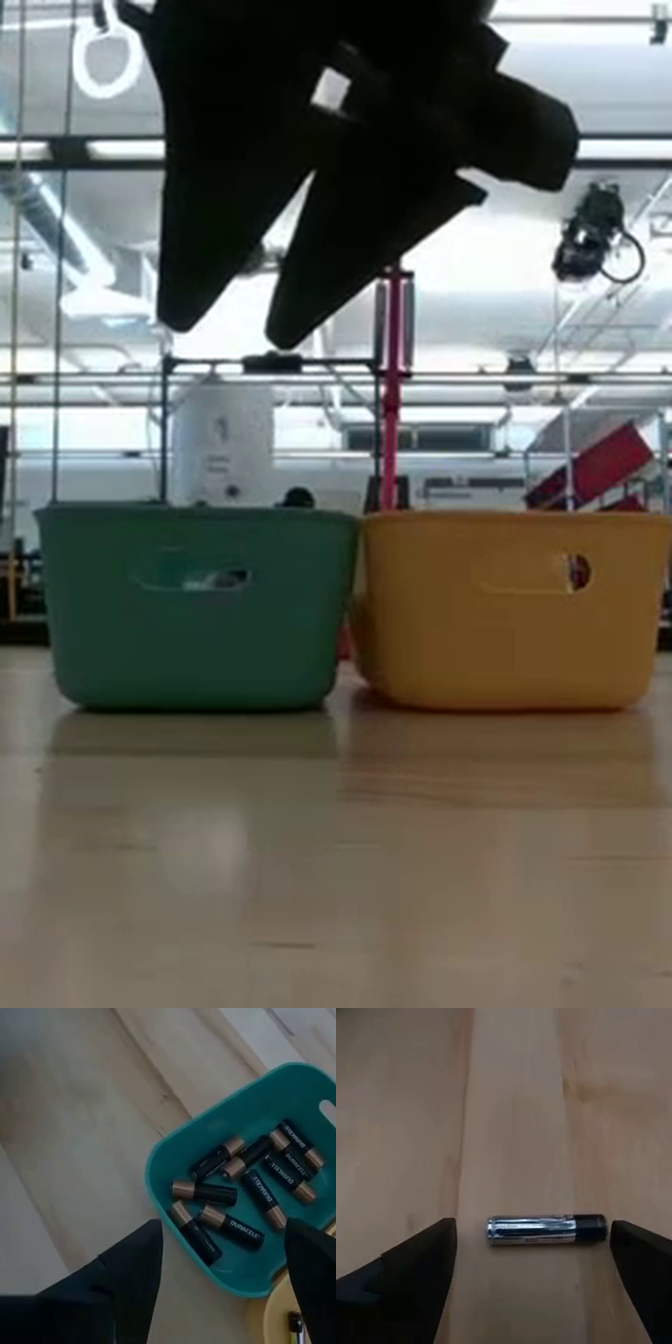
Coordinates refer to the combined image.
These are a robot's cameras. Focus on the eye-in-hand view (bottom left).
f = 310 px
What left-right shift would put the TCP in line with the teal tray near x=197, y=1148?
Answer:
Compared with the fingertips, the teal tray near x=197, y=1148 sits off to the side by 0.006 metres left.
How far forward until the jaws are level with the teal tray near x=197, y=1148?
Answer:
The fingertips would draw even with the teal tray near x=197, y=1148 after a forward move of 0.116 metres.
